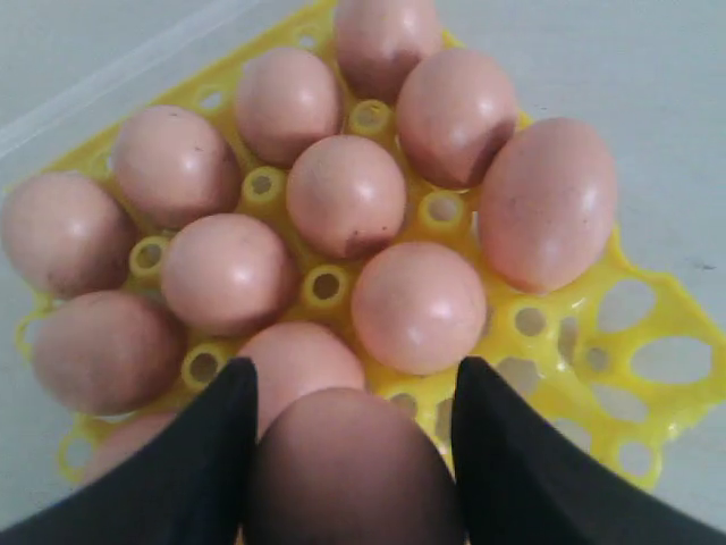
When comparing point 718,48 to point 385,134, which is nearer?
point 385,134

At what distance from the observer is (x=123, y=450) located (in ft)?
0.57

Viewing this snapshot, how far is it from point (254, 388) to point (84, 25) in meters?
0.29

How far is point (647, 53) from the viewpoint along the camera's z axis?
265 mm

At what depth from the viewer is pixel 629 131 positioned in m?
0.25

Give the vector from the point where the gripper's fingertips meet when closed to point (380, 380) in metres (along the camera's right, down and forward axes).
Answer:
(0.007, 0.012, 0.066)

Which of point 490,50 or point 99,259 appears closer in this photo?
point 99,259

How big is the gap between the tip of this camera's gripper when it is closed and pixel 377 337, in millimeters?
54

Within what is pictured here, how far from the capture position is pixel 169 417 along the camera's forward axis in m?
0.19

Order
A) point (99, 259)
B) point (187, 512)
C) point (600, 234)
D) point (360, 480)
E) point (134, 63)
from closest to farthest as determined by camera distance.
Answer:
point (187, 512), point (360, 480), point (600, 234), point (99, 259), point (134, 63)

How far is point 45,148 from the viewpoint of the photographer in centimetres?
28.7

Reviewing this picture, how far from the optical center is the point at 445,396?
0.602 feet

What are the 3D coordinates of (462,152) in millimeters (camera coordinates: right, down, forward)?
(35, -34, 196)

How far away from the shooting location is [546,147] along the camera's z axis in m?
0.18

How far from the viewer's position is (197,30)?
303 mm

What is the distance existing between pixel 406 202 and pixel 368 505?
133 mm

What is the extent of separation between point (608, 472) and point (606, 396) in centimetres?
14.4

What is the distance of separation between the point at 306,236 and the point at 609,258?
0.11m

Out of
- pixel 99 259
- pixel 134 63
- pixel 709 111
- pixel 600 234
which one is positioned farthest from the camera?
pixel 134 63

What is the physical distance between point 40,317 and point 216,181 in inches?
3.52

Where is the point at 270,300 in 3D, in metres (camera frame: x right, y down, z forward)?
(-0.031, 0.017, 0.191)

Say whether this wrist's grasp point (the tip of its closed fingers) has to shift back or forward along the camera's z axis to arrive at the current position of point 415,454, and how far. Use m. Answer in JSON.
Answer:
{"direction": "back", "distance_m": 0.023}

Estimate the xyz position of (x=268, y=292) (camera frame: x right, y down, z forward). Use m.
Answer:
(-0.032, 0.014, 0.189)

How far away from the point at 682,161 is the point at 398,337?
0.532ft

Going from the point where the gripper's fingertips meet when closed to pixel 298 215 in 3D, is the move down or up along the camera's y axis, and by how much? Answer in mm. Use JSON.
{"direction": "up", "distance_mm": 44}

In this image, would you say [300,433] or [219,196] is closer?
[300,433]

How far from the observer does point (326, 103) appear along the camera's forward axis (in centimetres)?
21.2
